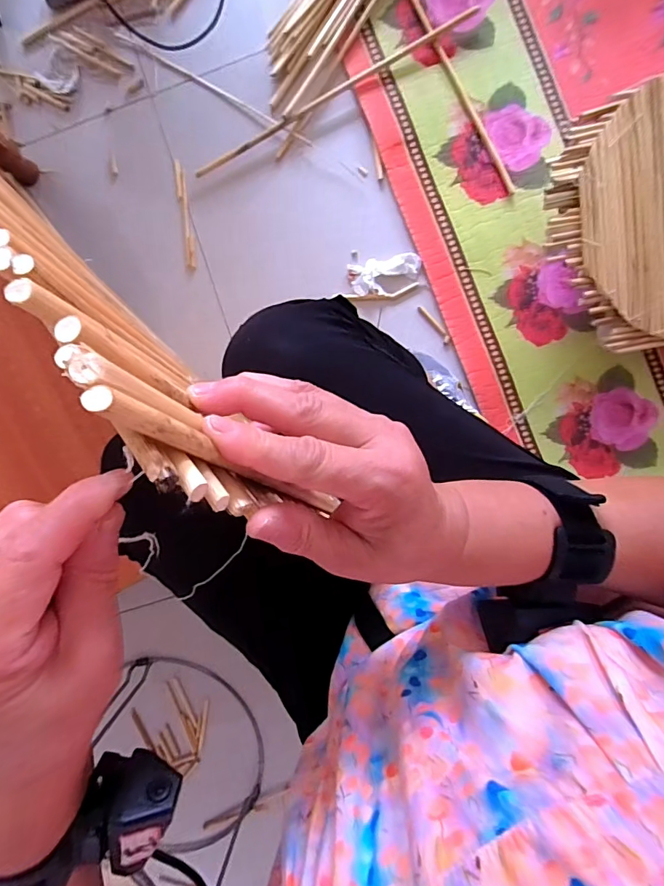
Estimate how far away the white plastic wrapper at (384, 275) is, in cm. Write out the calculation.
Opposite edges: (346, 277), (423, 275)
Real size ~ 12.2 cm
Size in pixels = sqrt((423 - 346)**2 + (277 - 275)**2) = 77 px
Focal length ~ 460 px
Distance from the camera = focal length * real size / size in pixels = 460 * 12.2 / 77 = 72.9 cm
